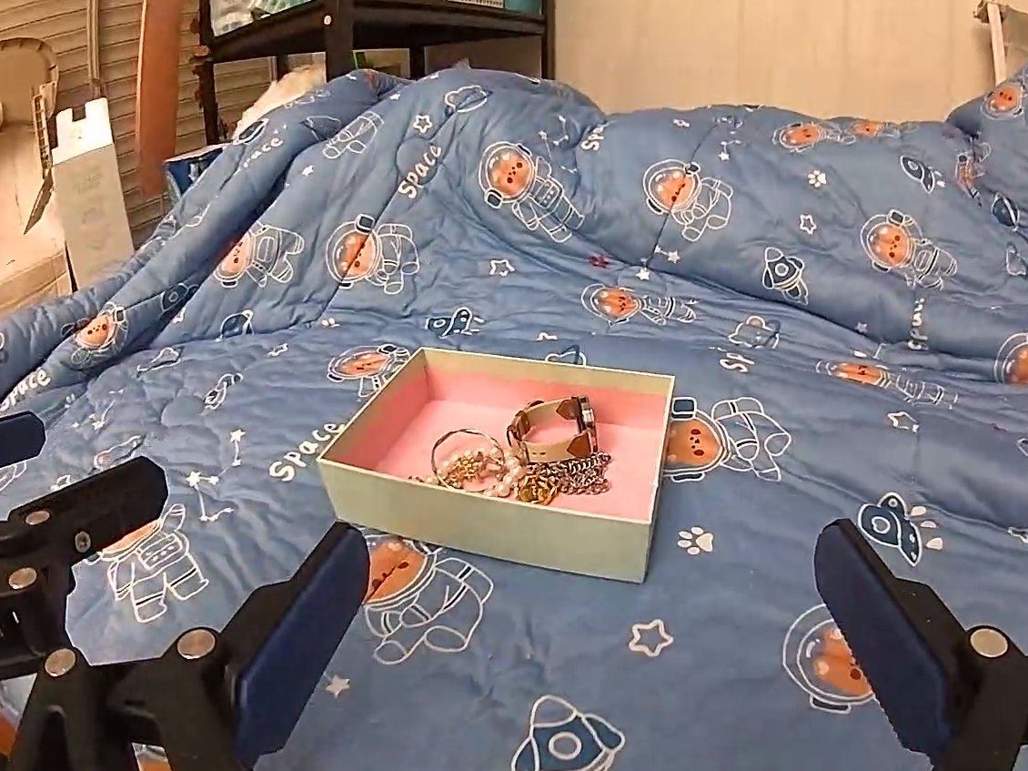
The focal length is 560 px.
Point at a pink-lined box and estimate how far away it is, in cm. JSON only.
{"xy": [436, 394], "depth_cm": 44.8}
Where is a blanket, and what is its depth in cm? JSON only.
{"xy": [1022, 337], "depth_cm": 42.2}
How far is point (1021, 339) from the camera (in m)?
0.42
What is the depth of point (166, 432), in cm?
38.1
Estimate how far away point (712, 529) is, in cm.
32.5
